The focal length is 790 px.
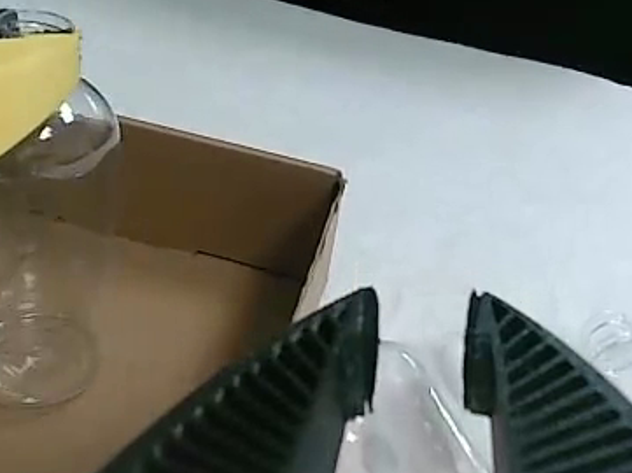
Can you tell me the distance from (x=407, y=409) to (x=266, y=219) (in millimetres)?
81

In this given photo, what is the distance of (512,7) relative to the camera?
1.915 ft

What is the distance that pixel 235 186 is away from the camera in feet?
0.909

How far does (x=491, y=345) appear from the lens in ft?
0.403

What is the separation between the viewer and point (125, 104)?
1.225 ft

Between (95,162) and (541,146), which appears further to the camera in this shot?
(541,146)

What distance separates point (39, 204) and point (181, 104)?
0.159 m

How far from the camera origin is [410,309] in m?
0.299

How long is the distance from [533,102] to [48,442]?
294 millimetres

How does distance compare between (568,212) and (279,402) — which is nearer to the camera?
(279,402)

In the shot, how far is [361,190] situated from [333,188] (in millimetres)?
81

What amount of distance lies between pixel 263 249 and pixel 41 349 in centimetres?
7.8

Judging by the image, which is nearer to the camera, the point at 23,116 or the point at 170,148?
the point at 23,116

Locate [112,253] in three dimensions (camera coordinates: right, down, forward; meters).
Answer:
(-0.072, 0.006, 0.299)

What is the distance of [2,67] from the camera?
168 mm

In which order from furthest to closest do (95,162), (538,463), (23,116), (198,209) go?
1. (198,209)
2. (95,162)
3. (23,116)
4. (538,463)

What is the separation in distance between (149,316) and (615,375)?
6.60 inches

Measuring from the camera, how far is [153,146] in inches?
10.76

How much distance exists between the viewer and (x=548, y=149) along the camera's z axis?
1.277 feet

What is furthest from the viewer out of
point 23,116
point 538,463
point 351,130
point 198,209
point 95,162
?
point 351,130

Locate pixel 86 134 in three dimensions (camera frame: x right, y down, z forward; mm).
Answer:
(-59, -27, 216)

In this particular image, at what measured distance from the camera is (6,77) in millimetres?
168

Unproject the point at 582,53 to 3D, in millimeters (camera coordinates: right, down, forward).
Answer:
(214, -148, 612)
